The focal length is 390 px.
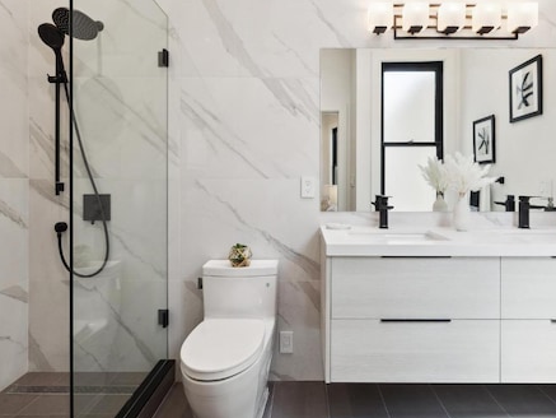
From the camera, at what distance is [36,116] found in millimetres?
2231

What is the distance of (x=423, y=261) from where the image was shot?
161 centimetres

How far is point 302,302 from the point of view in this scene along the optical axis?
2.22 meters

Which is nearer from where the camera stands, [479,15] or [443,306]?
[443,306]

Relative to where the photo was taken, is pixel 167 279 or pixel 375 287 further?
pixel 167 279

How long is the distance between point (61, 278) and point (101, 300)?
95 cm

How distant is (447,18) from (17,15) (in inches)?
92.5

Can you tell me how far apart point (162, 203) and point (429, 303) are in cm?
143

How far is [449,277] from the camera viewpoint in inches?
63.4

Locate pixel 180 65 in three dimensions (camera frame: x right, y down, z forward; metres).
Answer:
(-0.54, -0.80, 2.16)

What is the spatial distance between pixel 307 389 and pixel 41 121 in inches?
82.0

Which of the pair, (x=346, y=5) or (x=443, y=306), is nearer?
(x=443, y=306)

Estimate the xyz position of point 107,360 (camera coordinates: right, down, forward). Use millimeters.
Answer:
(-656, 582, 1594)

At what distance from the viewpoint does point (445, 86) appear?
6.86 ft

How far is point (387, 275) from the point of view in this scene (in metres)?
1.63

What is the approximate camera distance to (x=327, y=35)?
211 cm

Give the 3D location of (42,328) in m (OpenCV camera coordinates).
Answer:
(-1.31, 0.66, 2.31)

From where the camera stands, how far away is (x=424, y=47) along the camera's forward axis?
2.08m

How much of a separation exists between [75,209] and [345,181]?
1355 millimetres

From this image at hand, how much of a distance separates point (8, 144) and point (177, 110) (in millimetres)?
883

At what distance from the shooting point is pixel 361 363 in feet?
5.45
